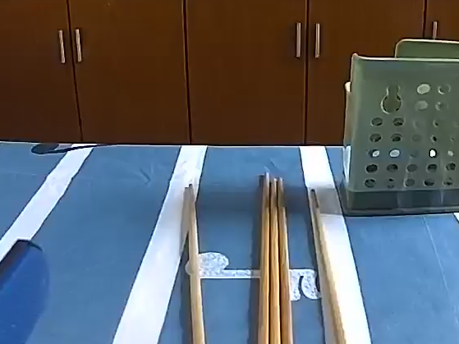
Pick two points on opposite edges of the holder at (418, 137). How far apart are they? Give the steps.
Physical span ~ 15.2 cm
Opposite edges: (420, 213), (429, 39)
Span in pixels = sqrt((429 - 420)**2 + (213 - 39)**2) = 174 px
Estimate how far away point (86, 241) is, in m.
0.376
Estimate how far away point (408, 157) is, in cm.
40.0
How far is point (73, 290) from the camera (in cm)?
31.8
